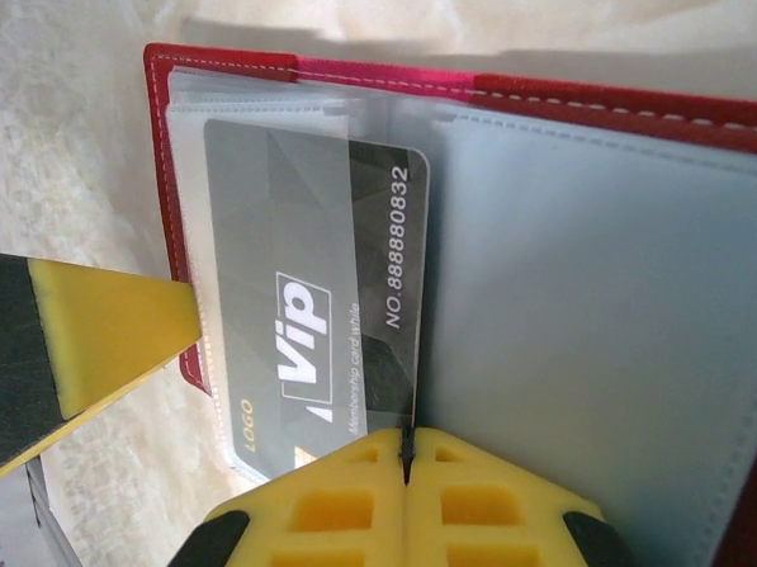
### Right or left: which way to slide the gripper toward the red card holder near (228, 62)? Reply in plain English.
Confirmed: left.

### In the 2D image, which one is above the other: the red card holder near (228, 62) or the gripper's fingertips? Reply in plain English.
The red card holder near (228, 62) appears above the gripper's fingertips in the 2D image.

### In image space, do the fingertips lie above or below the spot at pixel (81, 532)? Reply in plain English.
In the picture, the fingertips are above the spot at pixel (81, 532).

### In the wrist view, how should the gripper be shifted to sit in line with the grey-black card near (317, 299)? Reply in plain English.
Go 1.7cm to the left and 2.6cm up.

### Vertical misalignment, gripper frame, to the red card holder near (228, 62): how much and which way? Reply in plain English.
A correction of 6.5cm up.

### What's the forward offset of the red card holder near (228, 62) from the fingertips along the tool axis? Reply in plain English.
Something like 5.6cm.

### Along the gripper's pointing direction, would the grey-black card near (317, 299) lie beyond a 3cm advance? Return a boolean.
false

